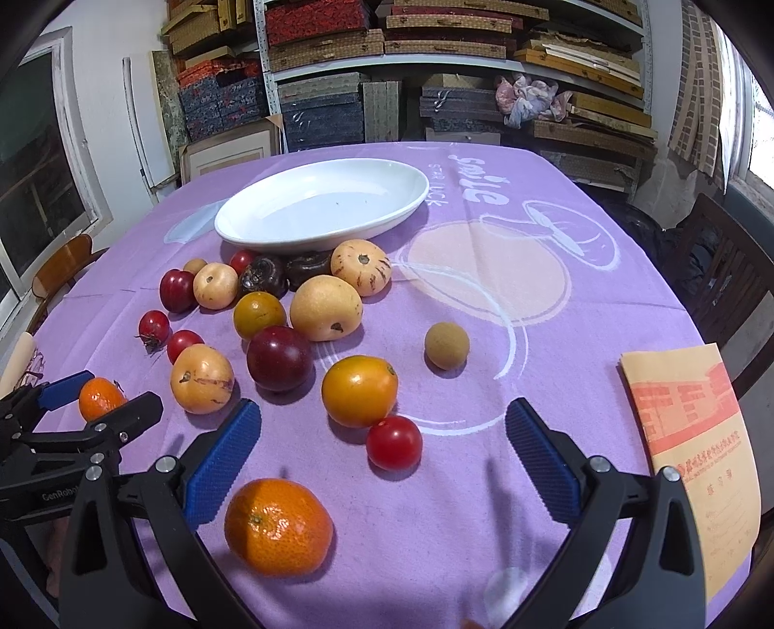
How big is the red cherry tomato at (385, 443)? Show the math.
Actual span ≈ 2.7 cm
Endpoints: (365, 443), (422, 443)
Span in the image = 422 − 365 = 57 px
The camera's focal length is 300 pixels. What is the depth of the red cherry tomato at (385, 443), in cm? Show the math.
Depth = focal length × actual span ÷ span in the image = 300 × 2.7 ÷ 57 = 14.2 cm
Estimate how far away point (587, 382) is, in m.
0.163
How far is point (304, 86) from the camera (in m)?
1.062
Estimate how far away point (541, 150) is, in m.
1.070
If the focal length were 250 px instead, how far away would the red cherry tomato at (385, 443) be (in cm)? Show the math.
Depth = focal length × actual span ÷ span in the image = 250 × 2.7 ÷ 57 = 11.8 cm
